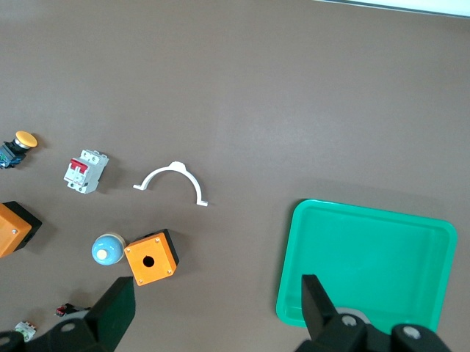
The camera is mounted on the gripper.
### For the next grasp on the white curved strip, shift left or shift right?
That's left.

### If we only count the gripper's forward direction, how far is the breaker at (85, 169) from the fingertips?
Approx. 358 millimetres.

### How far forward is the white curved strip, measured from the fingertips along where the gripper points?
Estimated 410 millimetres.

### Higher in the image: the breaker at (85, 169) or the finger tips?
The breaker at (85, 169) is higher in the image.

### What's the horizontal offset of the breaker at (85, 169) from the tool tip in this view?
It comes to 261 millimetres to the left.

